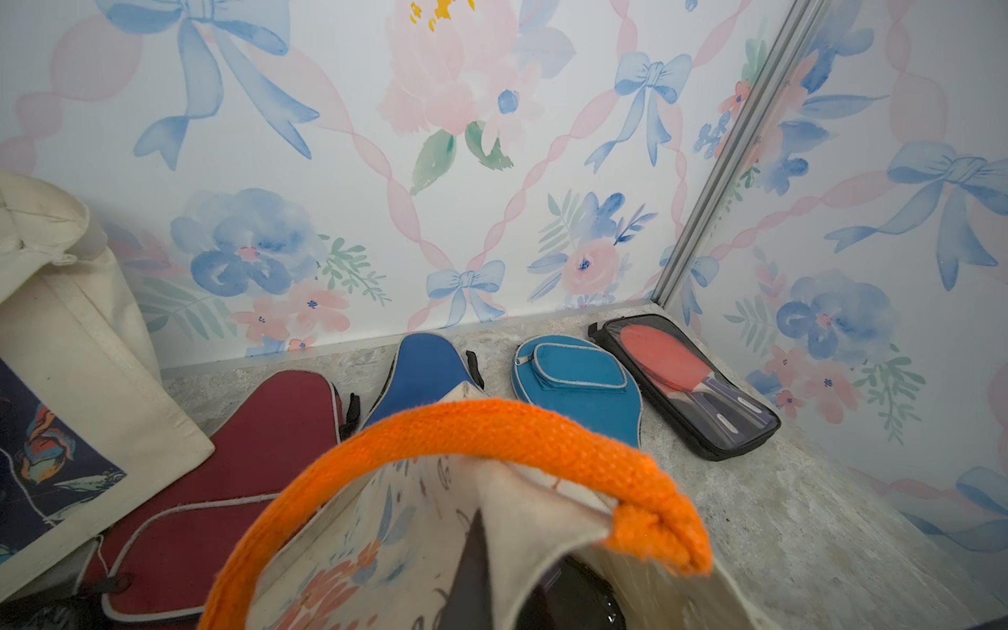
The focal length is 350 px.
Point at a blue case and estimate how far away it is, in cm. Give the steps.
Pixel: (568, 377)
Edges: (516, 354), (641, 408)
Apparent size = sqrt((641 - 516)^2 + (408 - 354)^2) = 136 px
Physical size: about 19.5 cm
Distance from the camera = focal length * physical size / apparent size = 350 * 19.5 / 136 = 50.2 cm
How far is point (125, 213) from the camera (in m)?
0.37
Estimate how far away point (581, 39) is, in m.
0.46
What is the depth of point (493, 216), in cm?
55.3
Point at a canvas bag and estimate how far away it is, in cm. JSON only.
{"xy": [100, 440], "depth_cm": 28.7}
